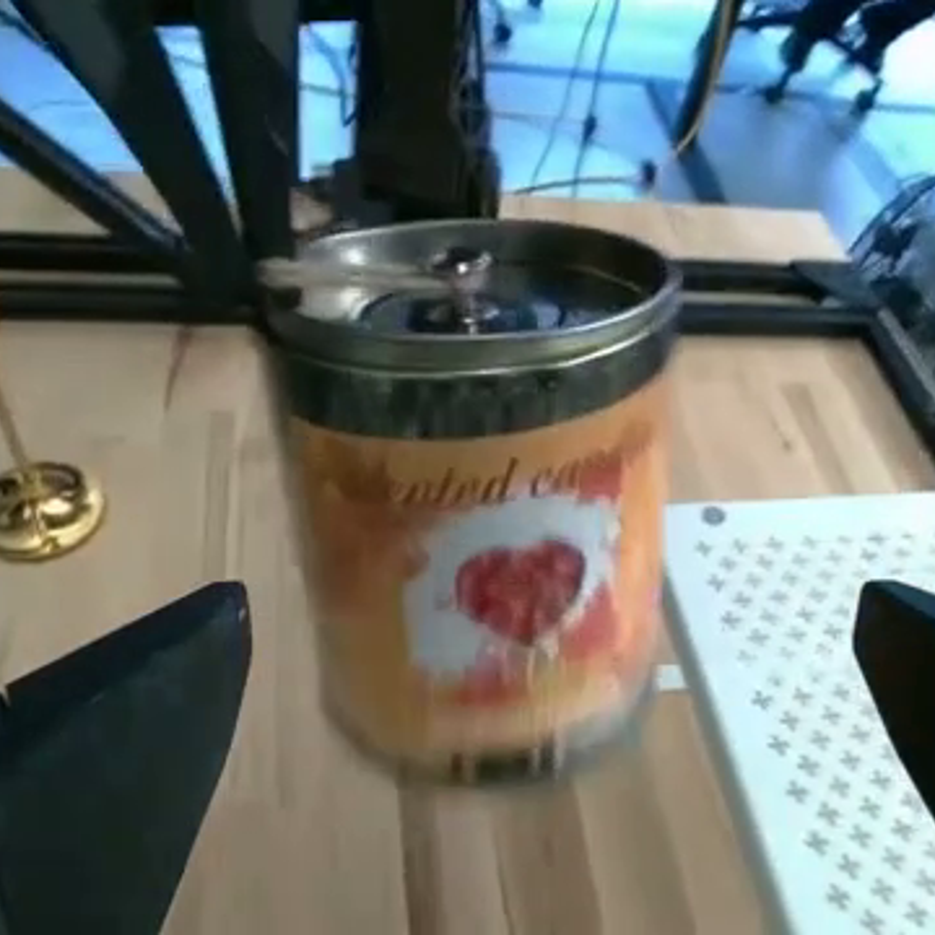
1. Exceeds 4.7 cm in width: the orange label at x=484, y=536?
yes
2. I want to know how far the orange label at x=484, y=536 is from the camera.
approx. 13.1 cm
